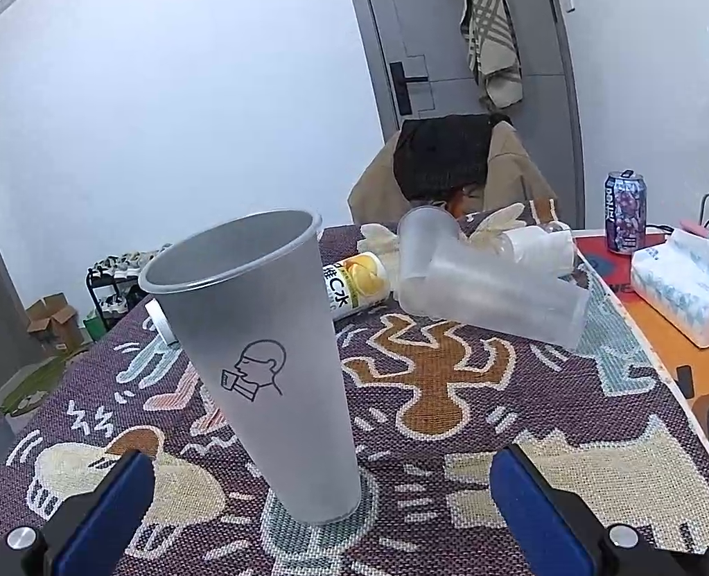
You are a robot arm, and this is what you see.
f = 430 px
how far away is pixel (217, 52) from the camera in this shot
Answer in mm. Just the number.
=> 1671
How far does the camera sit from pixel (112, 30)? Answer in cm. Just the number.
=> 160.8
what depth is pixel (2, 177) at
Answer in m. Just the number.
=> 1.958
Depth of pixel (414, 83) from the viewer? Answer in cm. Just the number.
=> 167.7
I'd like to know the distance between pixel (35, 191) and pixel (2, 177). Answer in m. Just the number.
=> 0.339
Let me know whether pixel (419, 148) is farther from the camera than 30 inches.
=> yes
